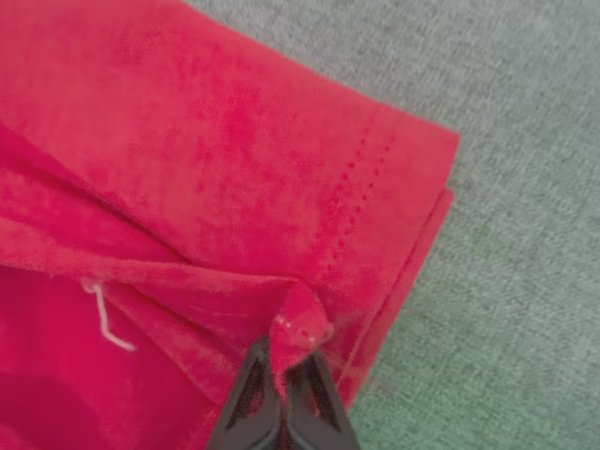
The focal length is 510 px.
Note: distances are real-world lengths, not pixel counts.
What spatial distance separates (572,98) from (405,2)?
44mm

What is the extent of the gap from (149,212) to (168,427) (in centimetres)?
4.4

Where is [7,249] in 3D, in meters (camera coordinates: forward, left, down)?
(0.103, 0.061, 0.005)

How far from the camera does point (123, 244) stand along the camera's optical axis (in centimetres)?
10.6

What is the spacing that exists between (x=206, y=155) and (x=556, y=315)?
81 millimetres

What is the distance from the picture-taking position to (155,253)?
10.6 centimetres

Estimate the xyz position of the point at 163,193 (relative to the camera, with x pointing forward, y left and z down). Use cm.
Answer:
(10.6, 2.9, -0.6)

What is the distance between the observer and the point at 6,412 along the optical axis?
9.7 centimetres

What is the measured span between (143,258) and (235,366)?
3.0 centimetres

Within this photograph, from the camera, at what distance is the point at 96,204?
0.107m

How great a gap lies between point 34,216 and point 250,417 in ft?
0.218

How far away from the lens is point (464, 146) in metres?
0.116

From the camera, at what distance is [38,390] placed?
0.324 ft

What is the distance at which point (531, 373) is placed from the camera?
4.16 inches

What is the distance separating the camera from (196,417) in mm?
99

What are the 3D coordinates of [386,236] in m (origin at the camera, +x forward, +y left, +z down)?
(0.104, -0.017, 0.003)

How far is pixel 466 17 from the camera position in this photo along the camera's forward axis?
125 mm

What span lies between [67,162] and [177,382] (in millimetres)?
52
